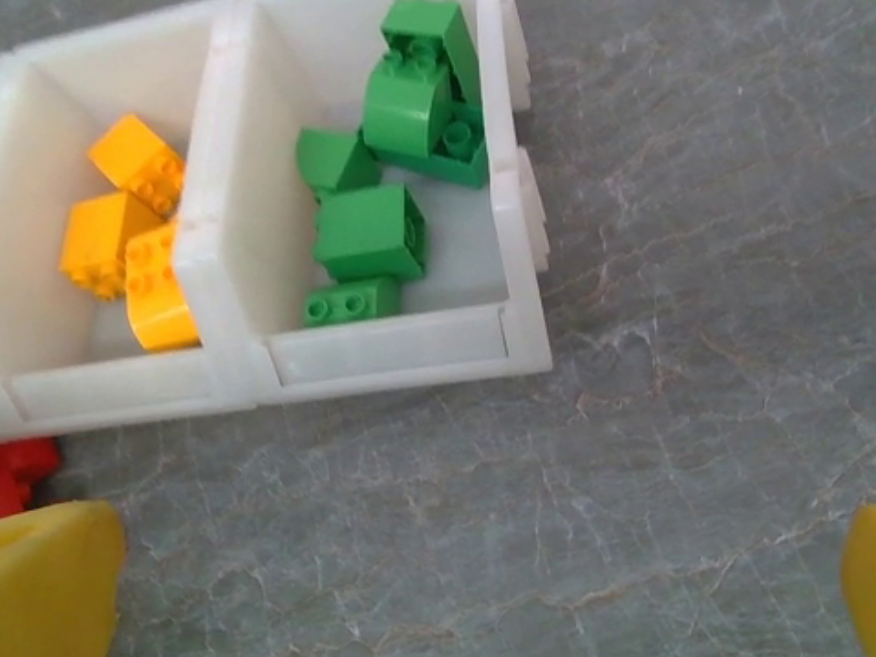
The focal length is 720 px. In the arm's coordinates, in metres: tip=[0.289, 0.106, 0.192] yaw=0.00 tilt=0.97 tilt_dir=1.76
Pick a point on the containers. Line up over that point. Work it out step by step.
Containers: pixel (229, 204)
Where the gripper would land: (625, 610)
Offset right in the picture ~ -0.126 m
Offset up in the picture ~ 0.138 m
Picture right, in the arm's axes = (cos(yaw), sin(yaw)) = (cos(0.00), sin(0.00)) = (1.000, 0.000)
Picture up, in the arm's axes = (-sin(yaw), cos(yaw)) = (0.000, 1.000)
Move = offset right * picture right + offset up * picture up = -0.126 * (1.000, 0.000) + 0.138 * (0.000, 1.000) = (-0.126, 0.138) m
Goal = tip + move = (0.289, 0.106) + (-0.126, 0.138) = (0.163, 0.244) m
Distance to move = sqrt((-0.126)**2 + 0.138**2) = 0.187 m
Already lined up (within 0.02 m)? 0.187 >= 0.02, so no
